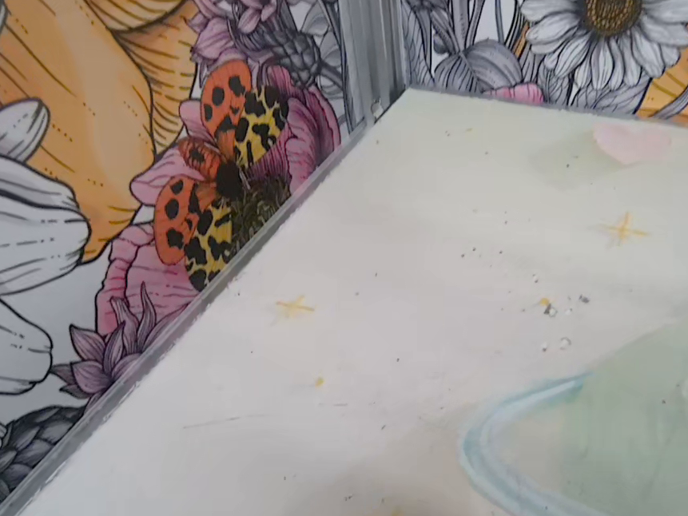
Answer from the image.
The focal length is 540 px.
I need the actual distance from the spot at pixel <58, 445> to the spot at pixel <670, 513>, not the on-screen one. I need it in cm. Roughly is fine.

They're about 32 cm apart.

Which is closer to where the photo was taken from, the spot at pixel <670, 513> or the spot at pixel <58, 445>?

The spot at pixel <670, 513> is nearer the lens.

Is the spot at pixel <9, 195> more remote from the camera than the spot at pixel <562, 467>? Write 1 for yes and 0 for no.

1

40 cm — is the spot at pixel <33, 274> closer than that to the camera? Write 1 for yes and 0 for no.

1

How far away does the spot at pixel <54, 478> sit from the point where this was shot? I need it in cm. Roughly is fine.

The spot at pixel <54, 478> sits about 25 cm away.

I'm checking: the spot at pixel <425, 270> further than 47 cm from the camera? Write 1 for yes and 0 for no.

0

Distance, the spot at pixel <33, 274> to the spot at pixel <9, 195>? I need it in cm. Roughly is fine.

I get 4 cm.

